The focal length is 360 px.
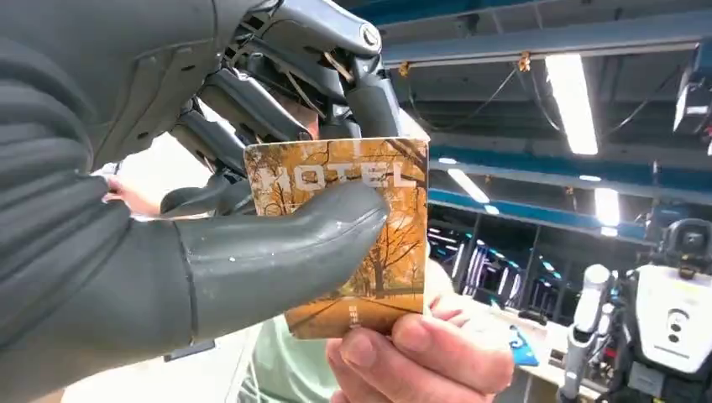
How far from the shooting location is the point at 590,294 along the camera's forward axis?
1.490m

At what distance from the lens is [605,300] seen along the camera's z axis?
4.839 ft
